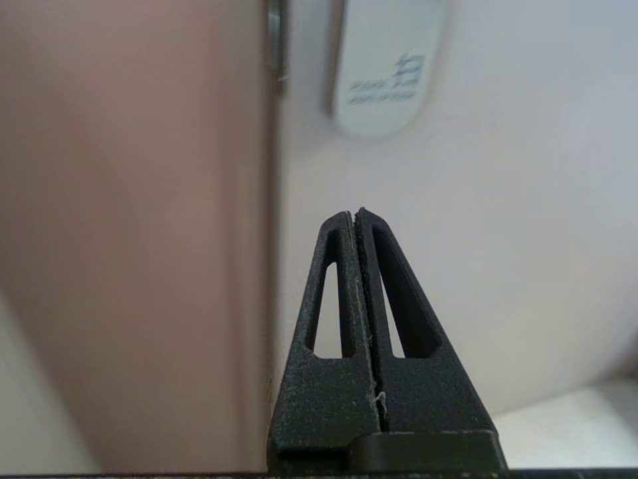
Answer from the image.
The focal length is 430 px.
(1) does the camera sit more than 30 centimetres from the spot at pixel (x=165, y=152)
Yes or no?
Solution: yes
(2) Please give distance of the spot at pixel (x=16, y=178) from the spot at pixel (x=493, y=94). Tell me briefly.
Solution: I'd say 50.6 centimetres.
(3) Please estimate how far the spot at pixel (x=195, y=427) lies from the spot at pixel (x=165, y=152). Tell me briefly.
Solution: ~53.5 centimetres
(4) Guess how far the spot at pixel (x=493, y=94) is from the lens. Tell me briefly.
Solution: It's 47.0 centimetres away.
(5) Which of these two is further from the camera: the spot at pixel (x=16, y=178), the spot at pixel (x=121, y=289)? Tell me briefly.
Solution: The spot at pixel (x=121, y=289) is further away.
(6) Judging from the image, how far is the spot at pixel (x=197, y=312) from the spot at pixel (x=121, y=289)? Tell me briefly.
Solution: roughly 10.7 centimetres
